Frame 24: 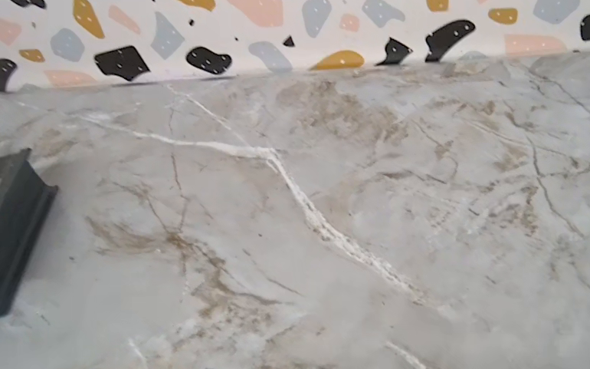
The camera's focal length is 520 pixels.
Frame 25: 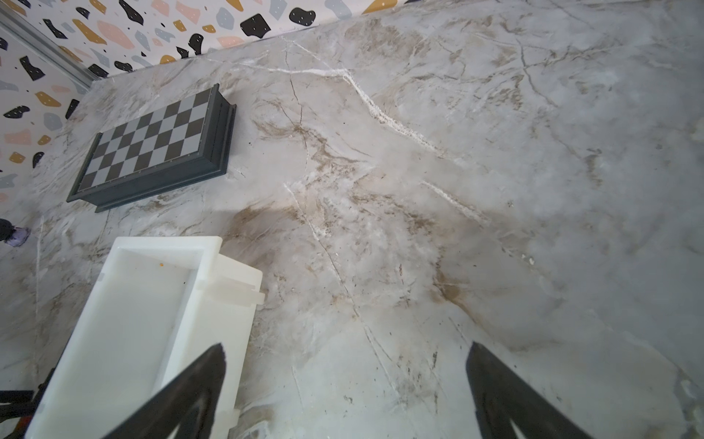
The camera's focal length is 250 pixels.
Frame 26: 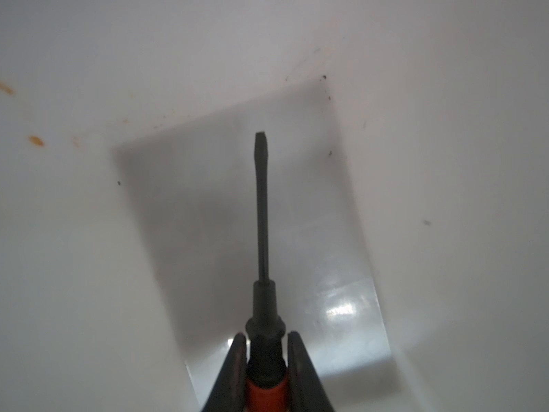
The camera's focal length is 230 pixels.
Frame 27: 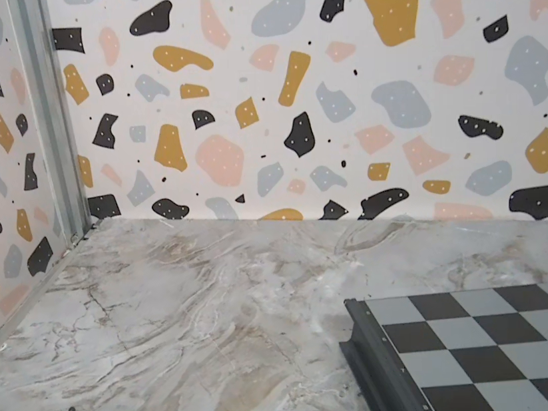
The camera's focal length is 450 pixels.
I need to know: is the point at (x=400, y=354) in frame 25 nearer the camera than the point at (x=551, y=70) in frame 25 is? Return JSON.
{"estimate": true}

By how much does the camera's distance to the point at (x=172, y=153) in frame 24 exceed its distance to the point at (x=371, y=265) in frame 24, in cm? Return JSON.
{"estimate_cm": 14.4}

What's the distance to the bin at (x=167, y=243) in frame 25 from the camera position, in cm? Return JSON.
{"estimate_cm": 20.3}

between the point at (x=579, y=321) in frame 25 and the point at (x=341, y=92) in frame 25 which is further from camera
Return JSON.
{"estimate": "point at (x=341, y=92) in frame 25"}

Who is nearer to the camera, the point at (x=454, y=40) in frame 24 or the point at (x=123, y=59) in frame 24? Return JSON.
{"estimate": "point at (x=454, y=40) in frame 24"}

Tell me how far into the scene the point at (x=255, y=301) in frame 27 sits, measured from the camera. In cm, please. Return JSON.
{"estimate_cm": 38.9}

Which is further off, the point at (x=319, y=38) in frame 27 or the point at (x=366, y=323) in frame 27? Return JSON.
{"estimate": "point at (x=319, y=38) in frame 27"}

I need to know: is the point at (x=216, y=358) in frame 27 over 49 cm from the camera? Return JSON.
{"estimate": false}

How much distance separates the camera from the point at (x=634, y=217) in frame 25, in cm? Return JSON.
{"estimate_cm": 17.7}

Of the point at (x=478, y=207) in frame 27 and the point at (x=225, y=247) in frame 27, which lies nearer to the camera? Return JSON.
{"estimate": "point at (x=225, y=247) in frame 27"}

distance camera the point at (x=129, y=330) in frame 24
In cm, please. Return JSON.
{"estimate_cm": 33.2}

